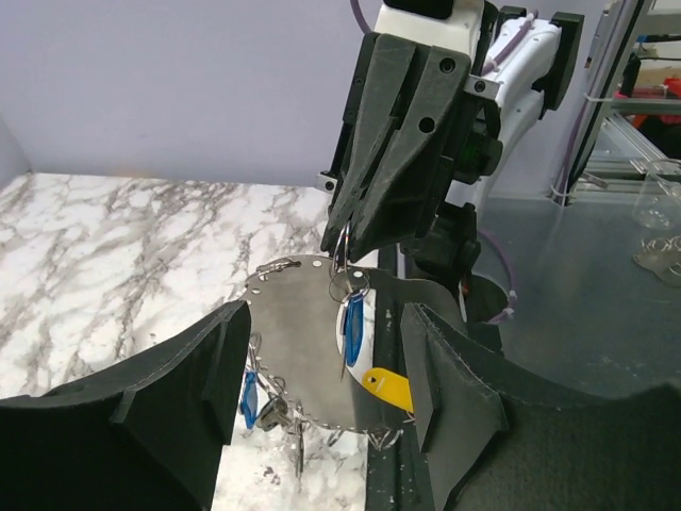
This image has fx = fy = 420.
the surface at x=319, y=344 camera range: 186 millimeters
farther one between the surface at x=127, y=353 and the surface at x=415, y=484: the surface at x=127, y=353
line length the surface at x=212, y=389 to the surface at x=651, y=200: 845 millimeters
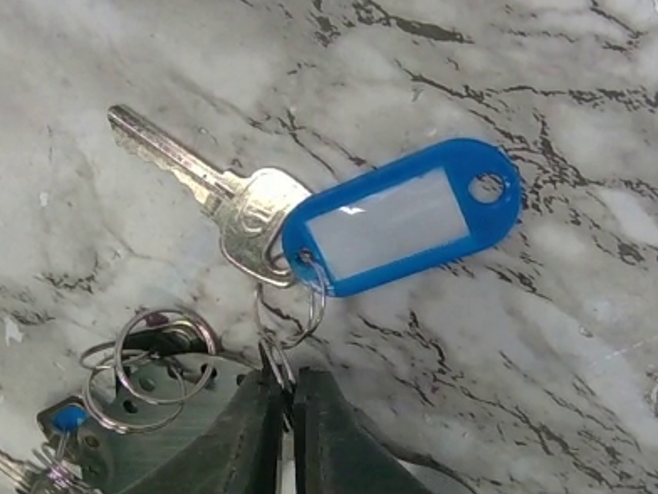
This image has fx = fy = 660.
the surface at x=81, y=46 camera range: 138 millimeters
farther one between the surface at x=598, y=442 and the surface at x=101, y=370: the surface at x=101, y=370
line length the surface at x=153, y=126 to the surface at x=81, y=46: 22 millimeters
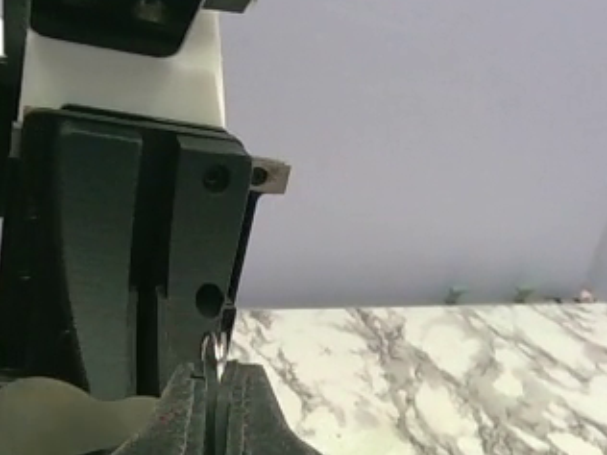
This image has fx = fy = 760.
the surface at x=358, y=33 camera range: 800 millimeters
farther one between the surface at x=494, y=336 and the surface at x=39, y=446: the surface at x=494, y=336
line length the surface at x=398, y=356 to the surface at x=494, y=336: 139 millimeters
